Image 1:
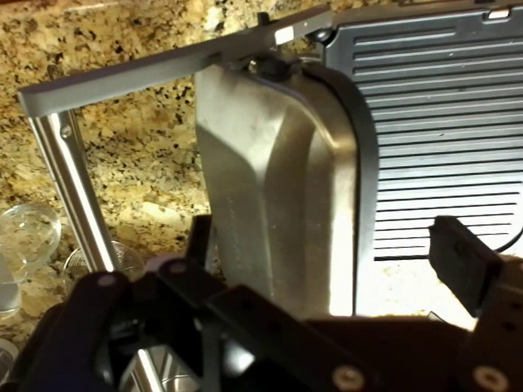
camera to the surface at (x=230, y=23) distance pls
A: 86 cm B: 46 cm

B

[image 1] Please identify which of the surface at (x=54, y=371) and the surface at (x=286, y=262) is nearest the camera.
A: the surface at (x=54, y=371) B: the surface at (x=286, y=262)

A

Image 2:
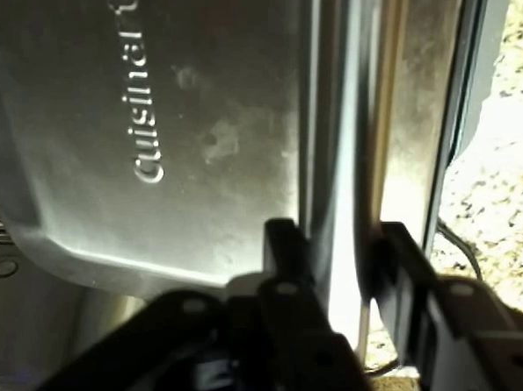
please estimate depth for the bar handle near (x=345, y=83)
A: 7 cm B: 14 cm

B

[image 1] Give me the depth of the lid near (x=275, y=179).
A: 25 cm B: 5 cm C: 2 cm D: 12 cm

A

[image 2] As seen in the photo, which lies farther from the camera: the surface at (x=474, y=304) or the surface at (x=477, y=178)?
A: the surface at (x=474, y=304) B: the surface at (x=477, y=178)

B

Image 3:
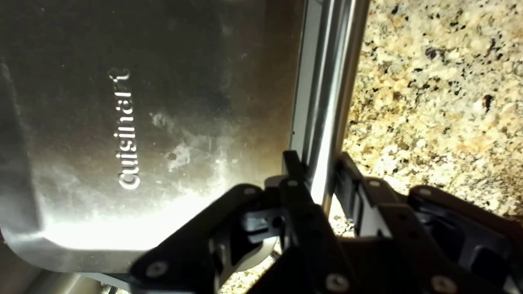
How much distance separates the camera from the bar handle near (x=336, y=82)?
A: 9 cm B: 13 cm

B

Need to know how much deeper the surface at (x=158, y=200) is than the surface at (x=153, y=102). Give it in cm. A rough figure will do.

3 cm

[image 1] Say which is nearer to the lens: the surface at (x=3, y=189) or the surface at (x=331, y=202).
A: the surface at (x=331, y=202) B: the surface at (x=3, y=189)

A

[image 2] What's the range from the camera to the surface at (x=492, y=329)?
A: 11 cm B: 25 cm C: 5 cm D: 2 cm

A

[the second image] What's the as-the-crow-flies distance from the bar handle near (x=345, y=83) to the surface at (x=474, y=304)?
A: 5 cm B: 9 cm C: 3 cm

A

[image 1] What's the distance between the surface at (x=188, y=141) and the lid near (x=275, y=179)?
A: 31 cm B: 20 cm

A

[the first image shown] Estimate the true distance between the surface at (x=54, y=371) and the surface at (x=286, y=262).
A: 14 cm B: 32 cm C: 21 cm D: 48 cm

C

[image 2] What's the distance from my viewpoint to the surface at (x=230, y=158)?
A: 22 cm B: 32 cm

A

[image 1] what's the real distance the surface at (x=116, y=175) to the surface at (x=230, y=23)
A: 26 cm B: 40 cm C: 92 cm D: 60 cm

A

